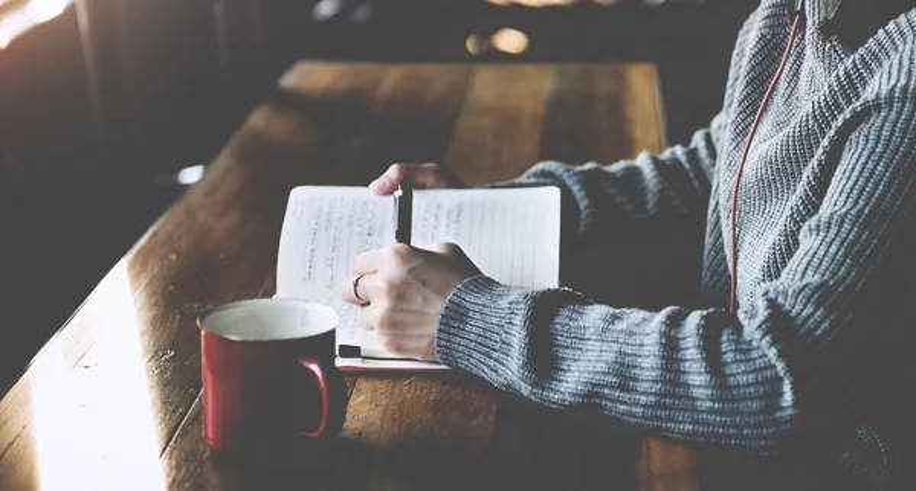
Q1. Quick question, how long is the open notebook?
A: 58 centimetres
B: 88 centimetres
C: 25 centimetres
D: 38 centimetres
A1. C

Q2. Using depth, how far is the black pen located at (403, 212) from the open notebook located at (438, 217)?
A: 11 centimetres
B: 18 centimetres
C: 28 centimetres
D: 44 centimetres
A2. A

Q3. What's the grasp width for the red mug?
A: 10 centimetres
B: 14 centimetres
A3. A

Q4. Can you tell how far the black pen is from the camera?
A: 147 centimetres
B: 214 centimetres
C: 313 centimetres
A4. A

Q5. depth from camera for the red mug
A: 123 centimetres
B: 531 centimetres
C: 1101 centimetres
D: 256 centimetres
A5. A

